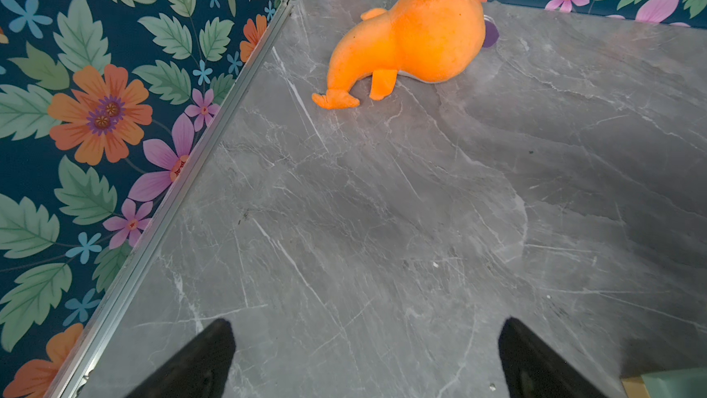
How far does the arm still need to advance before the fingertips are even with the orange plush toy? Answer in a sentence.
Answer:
The forward offset of the orange plush toy from the gripper's fingertips along the gripper's pointing direction is 28 cm.
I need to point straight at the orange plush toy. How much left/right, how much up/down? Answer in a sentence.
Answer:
For the TCP to aim directly at the orange plush toy, the required in-plane correction is 6 cm right and 7 cm up.
